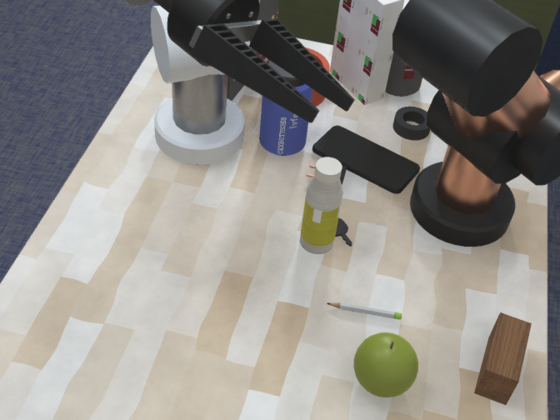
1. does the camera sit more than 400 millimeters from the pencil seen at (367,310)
Yes.
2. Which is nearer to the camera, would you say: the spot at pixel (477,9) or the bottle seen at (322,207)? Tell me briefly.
The nearer one is the spot at pixel (477,9).
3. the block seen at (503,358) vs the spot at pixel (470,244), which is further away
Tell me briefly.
I'd go with the spot at pixel (470,244).
